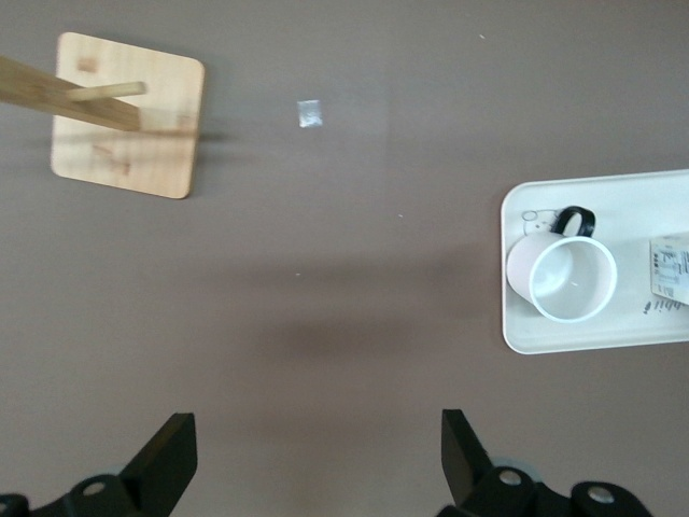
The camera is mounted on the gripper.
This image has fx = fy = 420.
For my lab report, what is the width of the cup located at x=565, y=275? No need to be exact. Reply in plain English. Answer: My estimate is 10 cm.
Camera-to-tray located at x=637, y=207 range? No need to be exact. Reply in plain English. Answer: Estimated at 52 cm.
